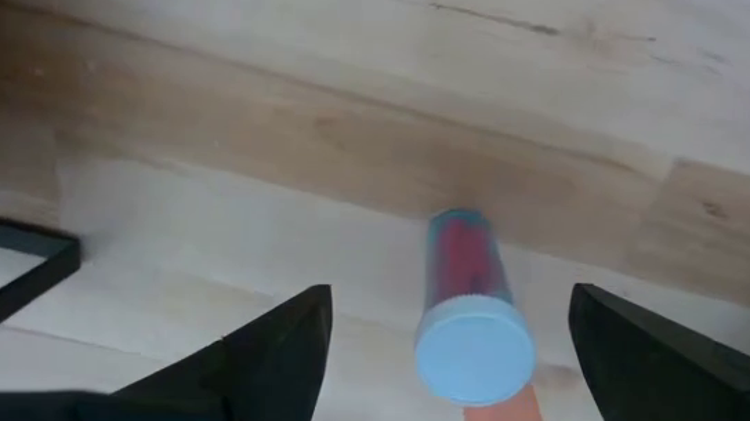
what move, relative to the hand itself, reaches the red-filled bottle seen at <464, 294>
Reply in plain English.
0.2 centimetres right, 0.6 centimetres up and 0.6 centimetres back.
